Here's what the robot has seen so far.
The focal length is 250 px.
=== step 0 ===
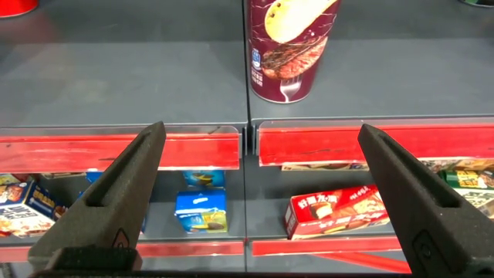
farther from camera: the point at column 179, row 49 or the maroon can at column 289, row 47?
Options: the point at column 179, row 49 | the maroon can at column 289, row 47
the point at column 179, row 49
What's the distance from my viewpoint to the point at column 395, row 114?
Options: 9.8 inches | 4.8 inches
9.8 inches
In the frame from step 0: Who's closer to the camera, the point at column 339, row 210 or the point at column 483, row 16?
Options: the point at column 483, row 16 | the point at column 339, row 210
the point at column 483, row 16
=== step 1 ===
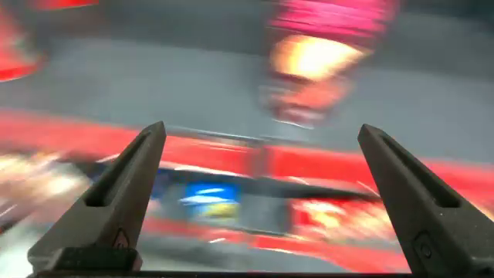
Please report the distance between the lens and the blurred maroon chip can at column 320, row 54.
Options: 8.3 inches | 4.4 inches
8.3 inches
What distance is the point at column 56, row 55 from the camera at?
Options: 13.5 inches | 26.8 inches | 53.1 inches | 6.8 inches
13.5 inches
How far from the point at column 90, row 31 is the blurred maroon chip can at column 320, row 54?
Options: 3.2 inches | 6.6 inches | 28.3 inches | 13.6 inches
13.6 inches
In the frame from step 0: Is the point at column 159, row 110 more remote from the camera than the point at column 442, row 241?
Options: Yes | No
Yes
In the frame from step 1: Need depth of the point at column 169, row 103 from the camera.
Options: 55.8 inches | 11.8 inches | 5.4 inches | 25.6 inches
11.8 inches
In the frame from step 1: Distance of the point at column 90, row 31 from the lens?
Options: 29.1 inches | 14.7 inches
14.7 inches
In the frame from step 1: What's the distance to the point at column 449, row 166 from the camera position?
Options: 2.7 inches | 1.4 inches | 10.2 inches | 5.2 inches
10.2 inches
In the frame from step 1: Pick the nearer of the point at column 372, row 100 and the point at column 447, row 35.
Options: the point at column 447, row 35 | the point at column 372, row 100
the point at column 372, row 100
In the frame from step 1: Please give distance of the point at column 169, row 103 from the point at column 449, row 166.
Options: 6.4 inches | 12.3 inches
12.3 inches
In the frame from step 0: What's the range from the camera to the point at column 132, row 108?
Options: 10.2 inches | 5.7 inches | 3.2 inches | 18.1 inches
10.2 inches
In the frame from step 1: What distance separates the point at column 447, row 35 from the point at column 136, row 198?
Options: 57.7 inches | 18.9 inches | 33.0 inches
18.9 inches
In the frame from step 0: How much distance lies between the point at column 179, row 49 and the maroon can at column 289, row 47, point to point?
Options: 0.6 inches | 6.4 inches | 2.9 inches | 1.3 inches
6.4 inches
